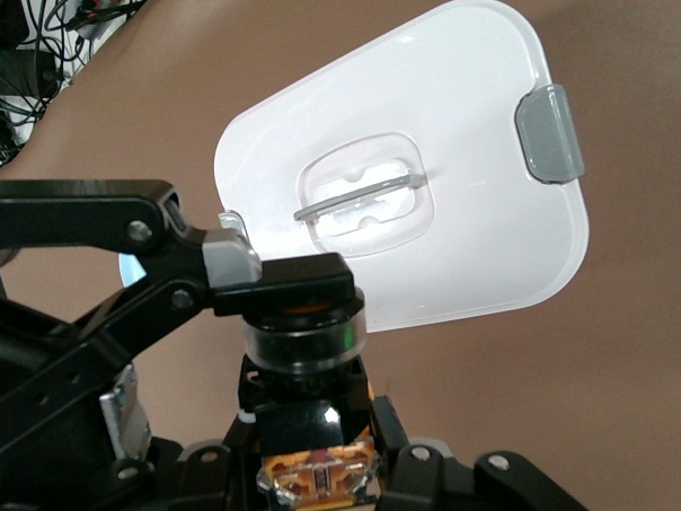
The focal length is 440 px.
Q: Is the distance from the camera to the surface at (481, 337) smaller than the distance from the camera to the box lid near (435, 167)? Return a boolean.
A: false
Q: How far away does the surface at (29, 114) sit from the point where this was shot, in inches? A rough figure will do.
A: 36 in
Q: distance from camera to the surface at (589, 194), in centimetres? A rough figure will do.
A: 43 cm
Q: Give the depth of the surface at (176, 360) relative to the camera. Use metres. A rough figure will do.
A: 0.81 m
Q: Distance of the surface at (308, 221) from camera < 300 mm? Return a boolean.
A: false
